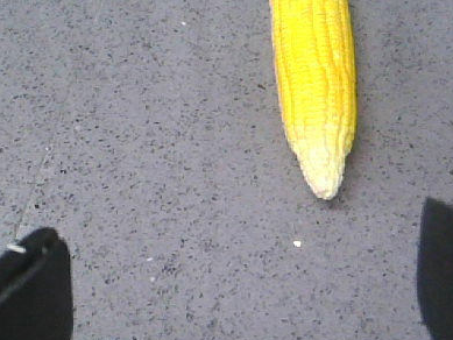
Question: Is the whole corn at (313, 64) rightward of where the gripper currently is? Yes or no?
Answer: Yes.

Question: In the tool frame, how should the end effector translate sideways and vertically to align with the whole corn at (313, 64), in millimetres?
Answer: Right 39 millimetres; down 21 millimetres.

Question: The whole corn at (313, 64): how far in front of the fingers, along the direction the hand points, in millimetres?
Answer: 217 millimetres.

